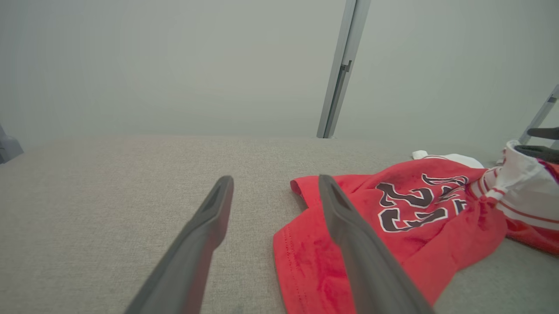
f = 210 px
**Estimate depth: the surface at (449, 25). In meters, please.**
Estimated at 0.656 m.

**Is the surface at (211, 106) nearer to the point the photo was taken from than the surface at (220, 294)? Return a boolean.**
false

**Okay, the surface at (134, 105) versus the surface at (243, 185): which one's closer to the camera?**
That's the surface at (243, 185).

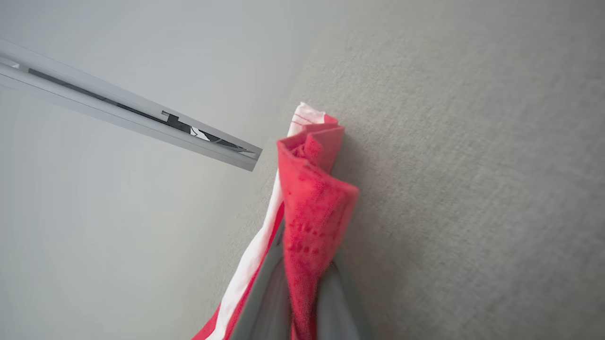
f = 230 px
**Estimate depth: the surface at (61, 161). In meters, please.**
Estimated at 0.478 m.

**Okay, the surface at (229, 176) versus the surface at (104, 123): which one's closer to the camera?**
That's the surface at (104, 123).

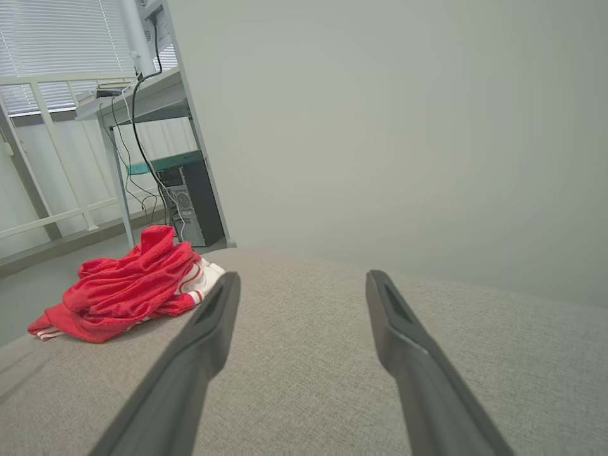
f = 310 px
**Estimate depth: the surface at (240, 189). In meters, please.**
Estimated at 0.902 m.

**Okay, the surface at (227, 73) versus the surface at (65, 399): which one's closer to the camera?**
That's the surface at (65, 399).

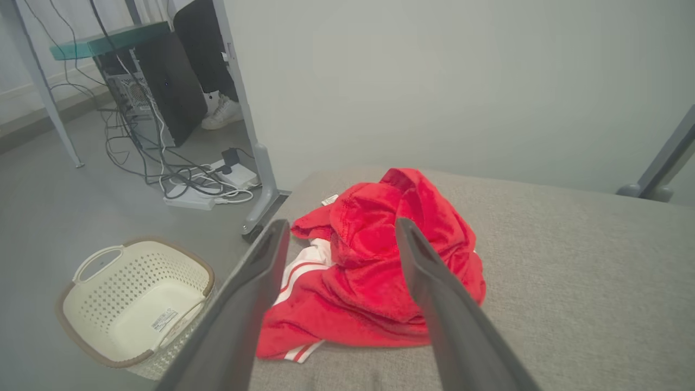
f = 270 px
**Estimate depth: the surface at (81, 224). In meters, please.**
Estimated at 0.927 m.

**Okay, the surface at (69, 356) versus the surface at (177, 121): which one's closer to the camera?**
That's the surface at (69, 356).

